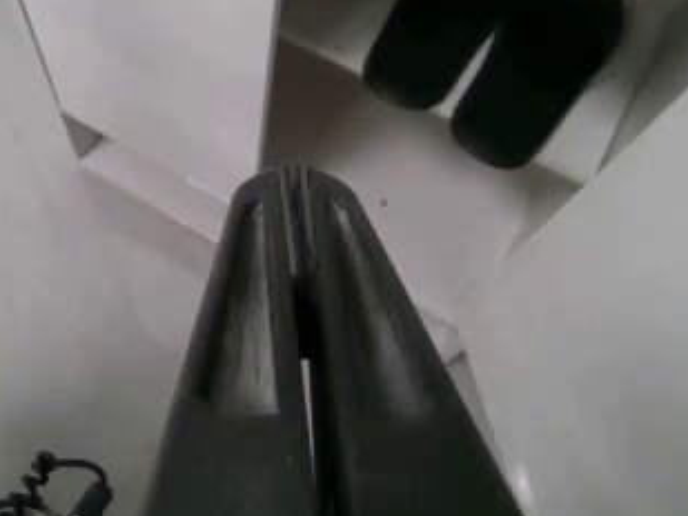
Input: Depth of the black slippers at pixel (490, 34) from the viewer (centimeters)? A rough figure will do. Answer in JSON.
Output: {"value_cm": 66}
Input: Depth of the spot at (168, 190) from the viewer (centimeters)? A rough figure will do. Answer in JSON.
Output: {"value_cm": 96}
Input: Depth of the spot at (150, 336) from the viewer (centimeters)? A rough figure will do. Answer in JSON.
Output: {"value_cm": 95}
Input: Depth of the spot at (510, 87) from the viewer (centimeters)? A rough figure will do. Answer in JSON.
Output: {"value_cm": 64}
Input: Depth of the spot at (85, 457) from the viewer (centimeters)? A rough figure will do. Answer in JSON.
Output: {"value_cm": 90}
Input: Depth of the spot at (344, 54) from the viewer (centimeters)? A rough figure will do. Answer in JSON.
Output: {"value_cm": 66}
